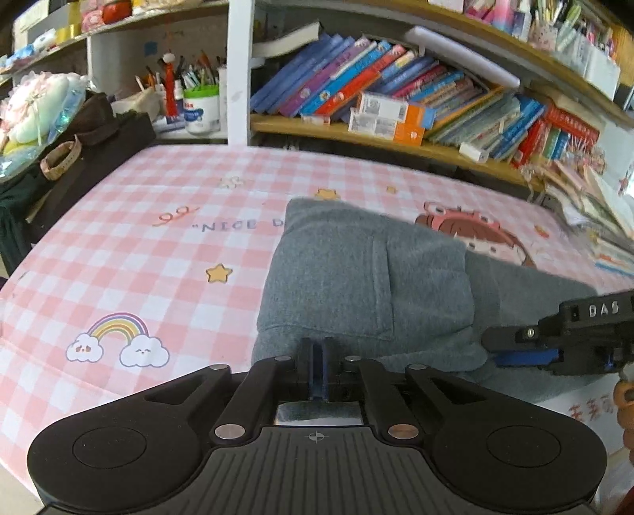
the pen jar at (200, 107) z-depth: 50.6 centimeters.
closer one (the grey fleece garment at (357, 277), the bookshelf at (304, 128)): The grey fleece garment.
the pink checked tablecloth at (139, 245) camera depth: 28.7 centimeters.
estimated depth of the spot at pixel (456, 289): 20.1 centimeters.
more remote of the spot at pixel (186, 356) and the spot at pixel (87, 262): The spot at pixel (87, 262).
